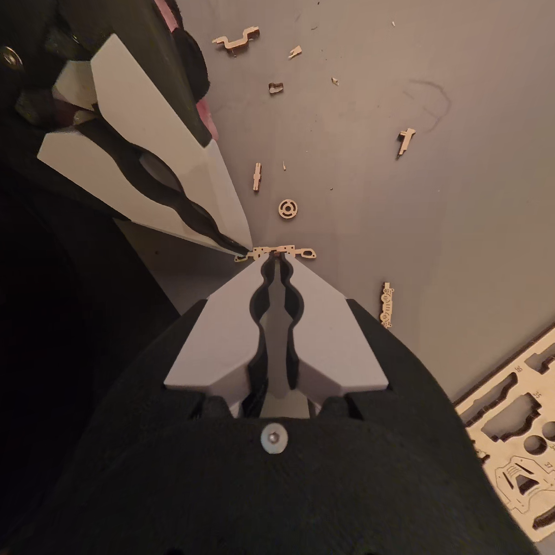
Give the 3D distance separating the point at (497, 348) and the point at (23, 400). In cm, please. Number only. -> 31.3
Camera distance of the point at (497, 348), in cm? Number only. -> 14.6
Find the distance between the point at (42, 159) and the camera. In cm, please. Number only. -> 10.0
